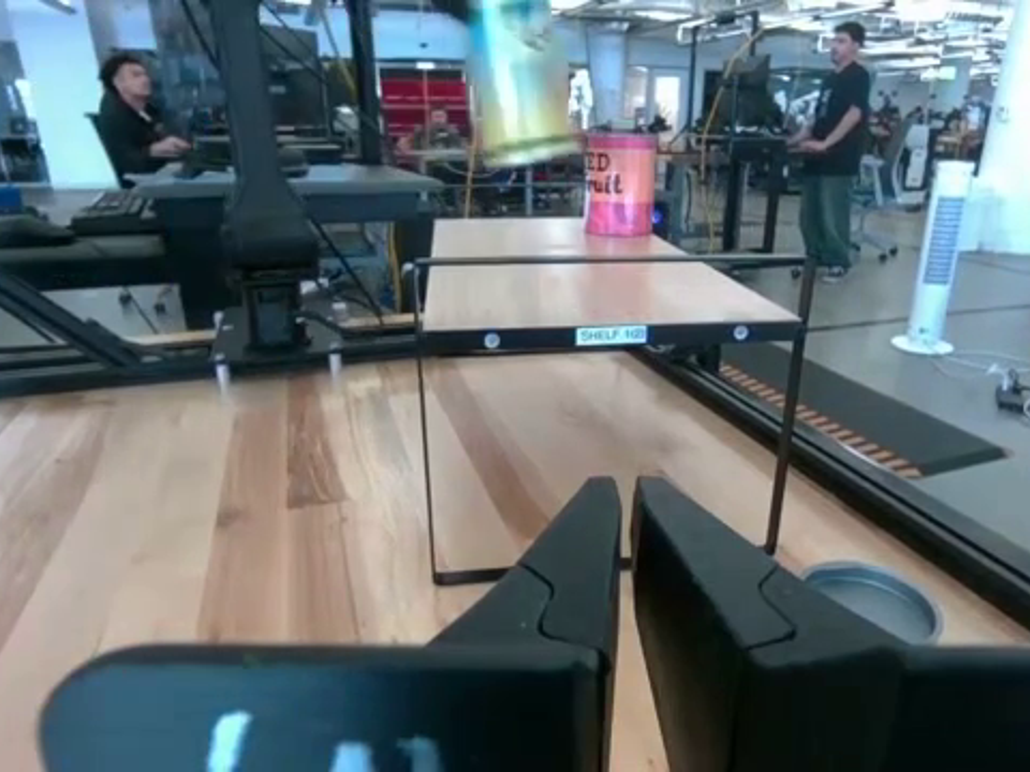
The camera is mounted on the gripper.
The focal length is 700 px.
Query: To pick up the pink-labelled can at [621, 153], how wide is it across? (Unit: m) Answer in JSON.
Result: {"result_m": 0.054}
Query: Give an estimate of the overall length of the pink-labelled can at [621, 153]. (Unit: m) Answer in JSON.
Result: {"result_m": 0.078}
